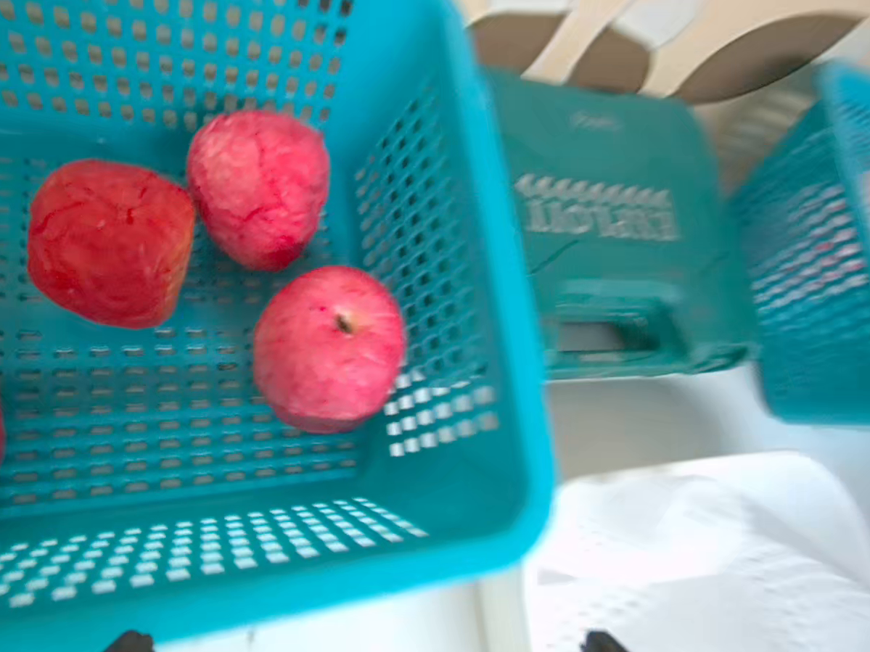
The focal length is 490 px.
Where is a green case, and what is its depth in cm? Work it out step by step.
Location: (633, 254)
Edges: (599, 93), (657, 374)
Size in the image = sqrt((657 - 599)^2 + (374 - 93)^2) = 287 px
Physical size ≈ 18.3 cm
Depth = focal length * physical size / size in the image = 490 * 18.3 / 287 = 31.2 cm
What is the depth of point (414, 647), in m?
0.257
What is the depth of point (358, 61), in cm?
26.2
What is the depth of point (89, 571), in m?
0.158
